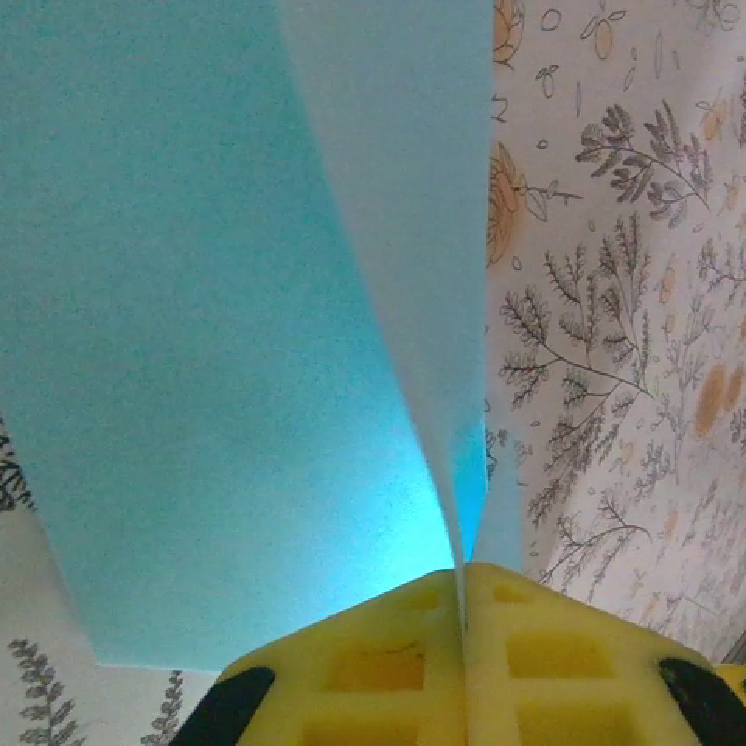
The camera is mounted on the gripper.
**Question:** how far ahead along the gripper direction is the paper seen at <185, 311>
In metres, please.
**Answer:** roughly 0.014 m

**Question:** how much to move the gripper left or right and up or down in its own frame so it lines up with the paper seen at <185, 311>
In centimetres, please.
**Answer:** left 4.1 cm / up 4.2 cm

